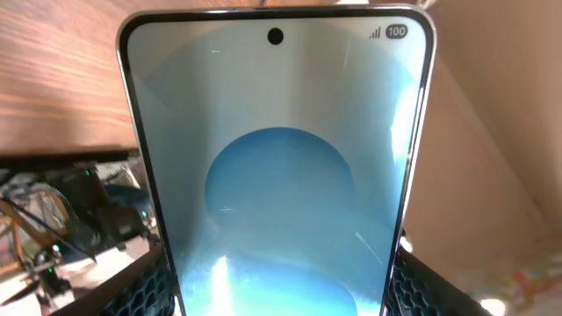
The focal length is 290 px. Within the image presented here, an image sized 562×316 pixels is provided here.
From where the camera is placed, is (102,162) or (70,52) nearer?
(70,52)

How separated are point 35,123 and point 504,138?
38.27 inches

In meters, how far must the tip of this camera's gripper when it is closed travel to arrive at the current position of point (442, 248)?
0.930

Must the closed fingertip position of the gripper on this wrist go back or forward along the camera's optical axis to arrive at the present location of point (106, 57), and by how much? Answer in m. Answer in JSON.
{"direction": "forward", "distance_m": 0.202}

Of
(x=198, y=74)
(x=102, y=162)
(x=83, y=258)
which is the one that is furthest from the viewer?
(x=102, y=162)

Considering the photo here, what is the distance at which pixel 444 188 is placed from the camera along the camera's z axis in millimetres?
835

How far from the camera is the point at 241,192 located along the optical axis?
0.267ft

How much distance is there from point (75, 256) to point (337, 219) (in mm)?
462

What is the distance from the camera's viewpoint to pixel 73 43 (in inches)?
10.12

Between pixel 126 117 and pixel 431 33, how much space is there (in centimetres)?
46.6

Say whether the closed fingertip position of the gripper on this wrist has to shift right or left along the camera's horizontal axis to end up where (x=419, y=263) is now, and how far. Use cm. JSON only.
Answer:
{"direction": "right", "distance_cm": 3.9}

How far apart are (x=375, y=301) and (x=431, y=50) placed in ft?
0.250

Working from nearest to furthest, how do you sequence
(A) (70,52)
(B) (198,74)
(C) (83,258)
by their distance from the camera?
(B) (198,74) < (A) (70,52) < (C) (83,258)

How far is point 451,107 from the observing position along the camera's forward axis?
815 mm

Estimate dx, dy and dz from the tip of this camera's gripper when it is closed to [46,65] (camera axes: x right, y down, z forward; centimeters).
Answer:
(-21.8, -12.1, 16.8)

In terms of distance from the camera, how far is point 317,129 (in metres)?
0.075

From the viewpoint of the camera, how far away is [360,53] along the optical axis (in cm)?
6.9

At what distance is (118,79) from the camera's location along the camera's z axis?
342 millimetres

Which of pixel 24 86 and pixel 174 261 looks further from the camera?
pixel 24 86

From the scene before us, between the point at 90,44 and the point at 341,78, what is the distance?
29.3 centimetres

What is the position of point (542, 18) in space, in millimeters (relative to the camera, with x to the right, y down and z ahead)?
(419, -225, 454)

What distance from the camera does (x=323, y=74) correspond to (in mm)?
70

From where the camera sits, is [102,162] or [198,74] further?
[102,162]

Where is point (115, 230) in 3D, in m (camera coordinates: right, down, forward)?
(-0.254, 0.110, 0.432)

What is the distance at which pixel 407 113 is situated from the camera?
74 mm

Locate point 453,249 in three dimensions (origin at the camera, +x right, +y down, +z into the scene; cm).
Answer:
(51.5, 27.2, 84.4)

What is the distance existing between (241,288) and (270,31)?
0.251 feet
